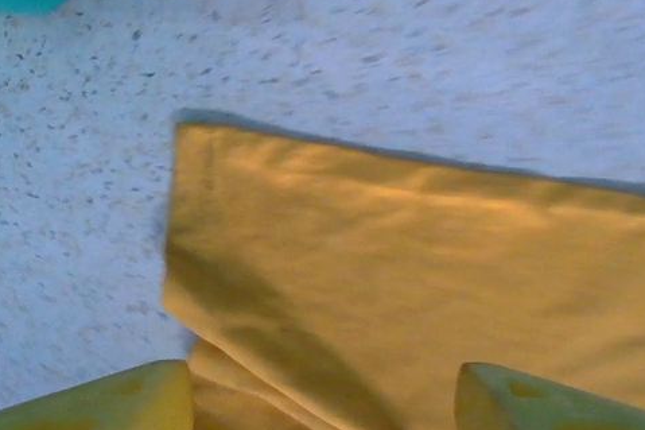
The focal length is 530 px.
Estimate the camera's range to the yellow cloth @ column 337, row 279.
21.2 centimetres
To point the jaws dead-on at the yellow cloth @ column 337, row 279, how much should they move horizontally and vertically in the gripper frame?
Right 0.6 centimetres, down 5.3 centimetres
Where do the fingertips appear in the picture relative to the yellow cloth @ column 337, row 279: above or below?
Below
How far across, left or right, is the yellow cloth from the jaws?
Right 0.6 centimetres
